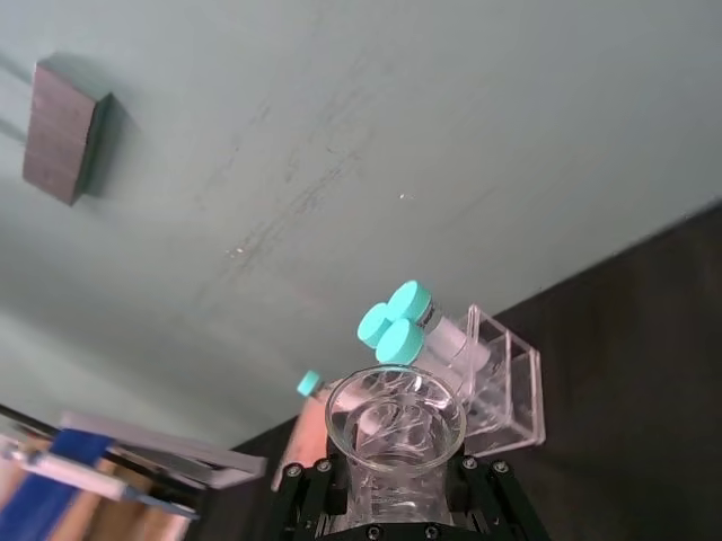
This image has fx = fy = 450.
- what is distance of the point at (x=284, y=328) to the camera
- Approximately 1008 mm.
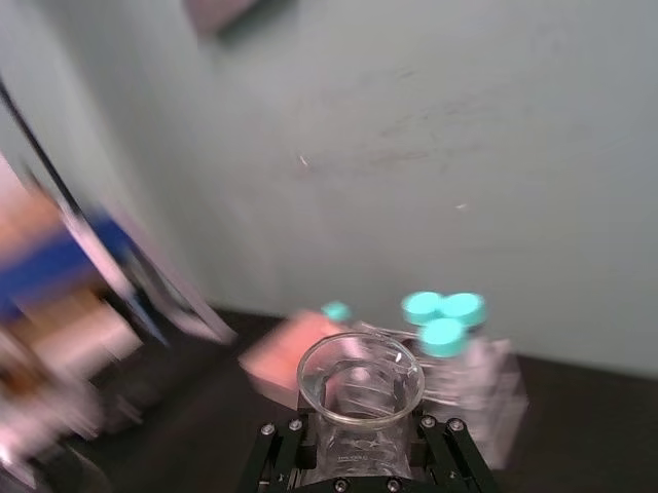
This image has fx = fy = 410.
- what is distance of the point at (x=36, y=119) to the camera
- Approximately 1651 mm.
